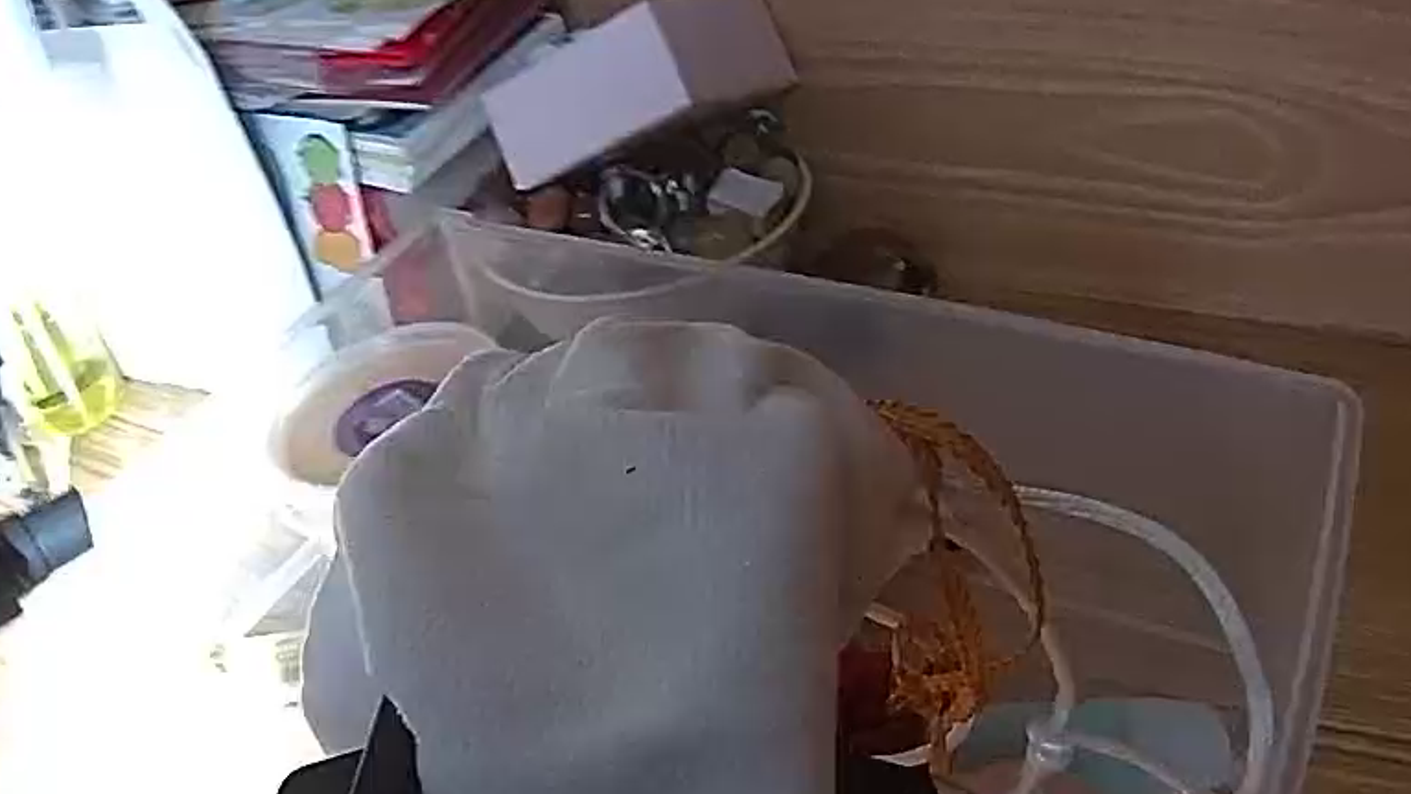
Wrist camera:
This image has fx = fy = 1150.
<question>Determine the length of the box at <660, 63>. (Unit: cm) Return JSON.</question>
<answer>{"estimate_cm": 10}</answer>
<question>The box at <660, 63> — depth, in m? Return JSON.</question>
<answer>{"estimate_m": 0.31}</answer>
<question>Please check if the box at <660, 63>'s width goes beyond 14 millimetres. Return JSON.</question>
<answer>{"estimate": true}</answer>
